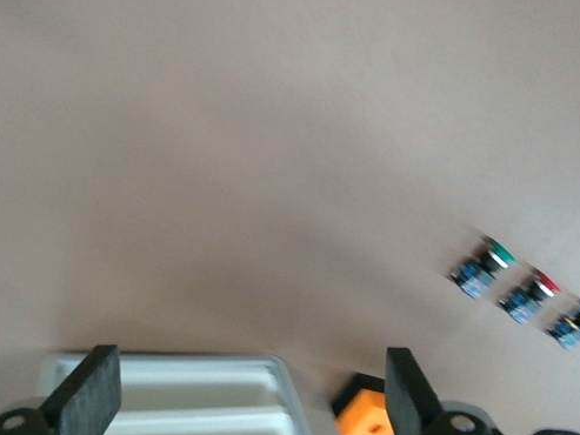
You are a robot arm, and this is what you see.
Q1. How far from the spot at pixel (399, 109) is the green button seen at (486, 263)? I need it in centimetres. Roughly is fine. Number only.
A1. 28

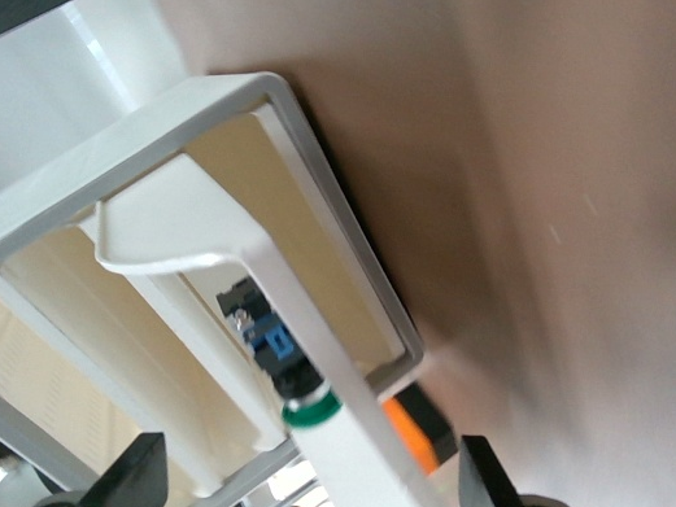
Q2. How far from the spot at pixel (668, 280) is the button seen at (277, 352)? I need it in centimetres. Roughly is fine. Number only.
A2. 17

